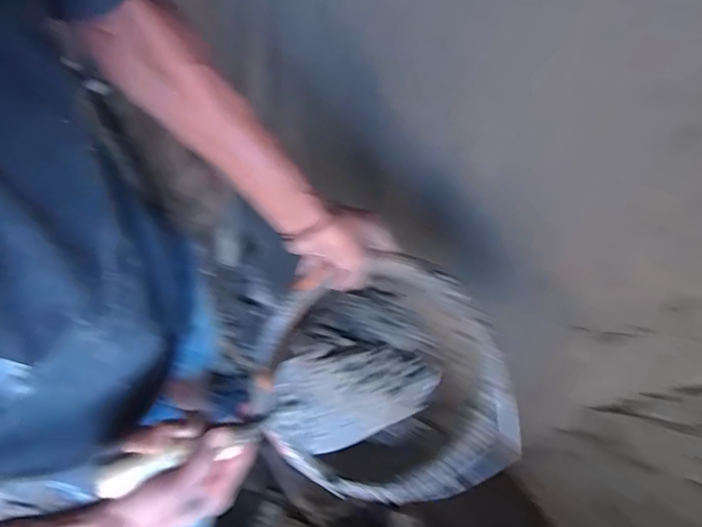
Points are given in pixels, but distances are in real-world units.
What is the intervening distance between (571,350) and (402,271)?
0.835 ft

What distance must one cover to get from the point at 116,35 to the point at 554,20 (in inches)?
19.86

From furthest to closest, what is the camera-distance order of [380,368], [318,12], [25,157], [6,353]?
[318,12] > [380,368] > [6,353] > [25,157]

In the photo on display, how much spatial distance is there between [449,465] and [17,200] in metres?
0.484

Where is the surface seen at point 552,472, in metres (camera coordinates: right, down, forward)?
(0.306, 0.321, 0.856)

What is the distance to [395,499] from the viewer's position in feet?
1.853

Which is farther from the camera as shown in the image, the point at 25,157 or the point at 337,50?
the point at 337,50

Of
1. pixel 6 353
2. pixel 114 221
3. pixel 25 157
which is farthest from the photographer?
pixel 114 221

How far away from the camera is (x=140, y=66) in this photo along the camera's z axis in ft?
1.342

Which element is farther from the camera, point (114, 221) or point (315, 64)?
point (315, 64)

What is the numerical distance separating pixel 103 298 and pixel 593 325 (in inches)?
19.47

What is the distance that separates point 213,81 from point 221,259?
945mm

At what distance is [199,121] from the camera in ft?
1.438

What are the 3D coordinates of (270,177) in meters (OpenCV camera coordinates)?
(-0.070, -0.075, 0.461)

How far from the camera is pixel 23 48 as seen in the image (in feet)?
0.805

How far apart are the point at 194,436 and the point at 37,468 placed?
0.141 m

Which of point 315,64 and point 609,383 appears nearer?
point 609,383

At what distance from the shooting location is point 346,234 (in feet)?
1.592

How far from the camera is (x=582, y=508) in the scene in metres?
0.844

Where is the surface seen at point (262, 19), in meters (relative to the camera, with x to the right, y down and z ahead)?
(-0.138, -0.377, 0.814)

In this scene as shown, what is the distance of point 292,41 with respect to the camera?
831 mm

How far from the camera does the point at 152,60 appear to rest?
1.326 feet

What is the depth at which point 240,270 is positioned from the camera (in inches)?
51.75
